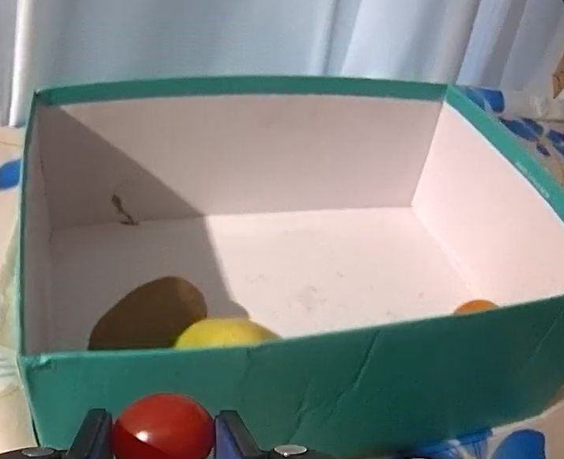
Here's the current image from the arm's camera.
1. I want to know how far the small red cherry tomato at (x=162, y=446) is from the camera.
Somewhere near 12.5 centimetres.
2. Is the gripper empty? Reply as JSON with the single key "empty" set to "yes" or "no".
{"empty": "no"}
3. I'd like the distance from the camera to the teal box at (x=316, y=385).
Approximately 22.2 centimetres.
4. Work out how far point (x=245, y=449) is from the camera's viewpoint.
Close to 10.6 centimetres.
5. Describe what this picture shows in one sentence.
A gripper holds a shiny red round object in front of an open green box with a white inside, which has a yellow object, a brown rounded shape and a small orange object in it, on a flowered cloth.
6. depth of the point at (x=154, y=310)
The depth is 29.3 centimetres.
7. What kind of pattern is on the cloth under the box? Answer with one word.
Floral
